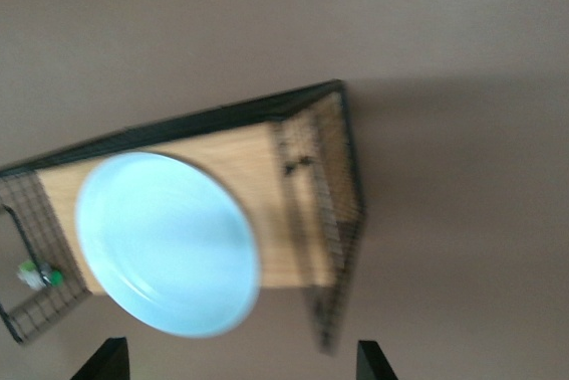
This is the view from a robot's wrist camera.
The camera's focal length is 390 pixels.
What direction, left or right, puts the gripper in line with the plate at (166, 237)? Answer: To grasp the plate at (166, 237), the jaws have to slide left.
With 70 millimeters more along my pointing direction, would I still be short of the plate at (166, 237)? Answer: yes
